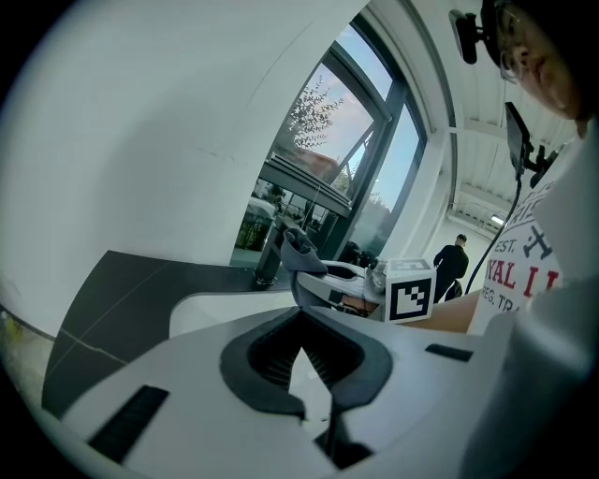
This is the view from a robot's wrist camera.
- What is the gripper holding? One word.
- Nothing
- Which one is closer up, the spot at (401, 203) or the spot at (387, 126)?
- The spot at (387, 126).
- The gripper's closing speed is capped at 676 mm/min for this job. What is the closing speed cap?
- 676 mm/min
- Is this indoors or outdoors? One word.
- Indoors
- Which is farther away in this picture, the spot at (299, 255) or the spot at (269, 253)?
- The spot at (269, 253).
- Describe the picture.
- A fisheye view shows a gripper with black jaws in a white room with large windows, a person in a printed white shirt close by on the right, a black-and-white marker cube, and another person in dark clothes in the background.
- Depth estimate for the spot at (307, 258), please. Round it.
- Approximately 0.21 metres.
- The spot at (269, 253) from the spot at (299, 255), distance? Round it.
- Approximately 0.17 metres.
